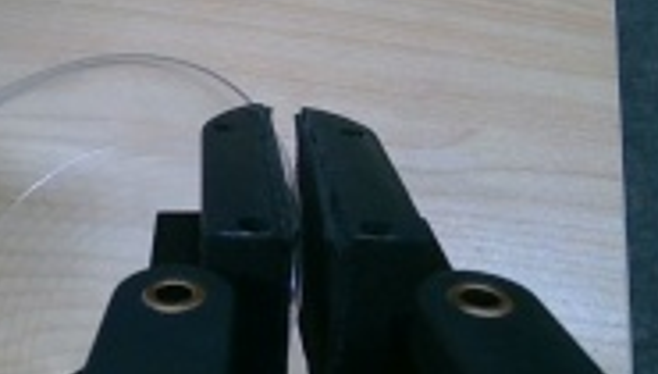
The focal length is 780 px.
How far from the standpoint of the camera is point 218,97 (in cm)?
23.4

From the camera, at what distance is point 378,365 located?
0.266ft

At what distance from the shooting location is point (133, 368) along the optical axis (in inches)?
2.43

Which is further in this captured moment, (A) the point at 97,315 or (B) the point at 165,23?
(B) the point at 165,23

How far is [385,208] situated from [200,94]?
160mm

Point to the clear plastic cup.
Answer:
(51,283)

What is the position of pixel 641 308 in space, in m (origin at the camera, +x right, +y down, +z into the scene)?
(0.323, 0.124, 0.879)

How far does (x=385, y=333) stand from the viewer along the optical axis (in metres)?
0.080

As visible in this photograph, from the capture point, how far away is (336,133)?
0.351ft

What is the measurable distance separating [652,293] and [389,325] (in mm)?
876

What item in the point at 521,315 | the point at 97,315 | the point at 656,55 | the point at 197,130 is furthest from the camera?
the point at 656,55

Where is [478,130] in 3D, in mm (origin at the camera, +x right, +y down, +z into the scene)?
(42, -17, 232)

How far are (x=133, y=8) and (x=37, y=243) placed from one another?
0.086 meters

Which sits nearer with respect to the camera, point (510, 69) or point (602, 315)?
point (602, 315)

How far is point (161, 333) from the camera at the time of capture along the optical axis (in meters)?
0.066

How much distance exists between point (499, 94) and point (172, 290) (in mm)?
180

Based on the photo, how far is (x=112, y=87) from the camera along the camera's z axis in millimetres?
235

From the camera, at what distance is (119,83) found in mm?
235
